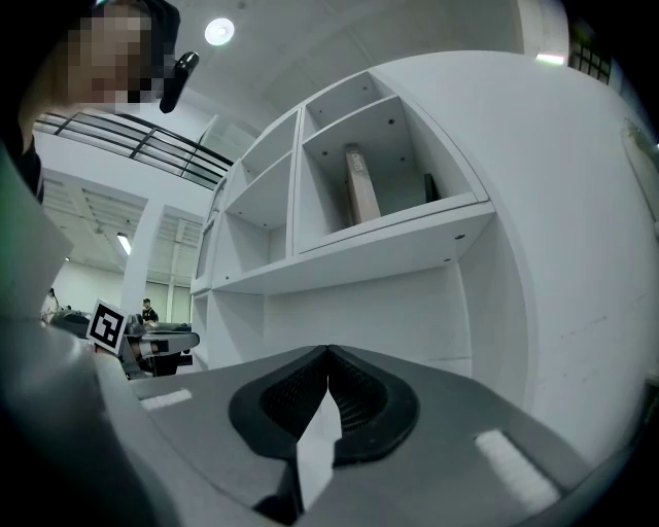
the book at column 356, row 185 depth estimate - 0.30 meters
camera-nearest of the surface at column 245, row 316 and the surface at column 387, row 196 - The surface at column 387, row 196
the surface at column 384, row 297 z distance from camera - 0.41 meters
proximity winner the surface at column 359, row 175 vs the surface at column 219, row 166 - The surface at column 359, row 175
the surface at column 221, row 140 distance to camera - 2.73 meters
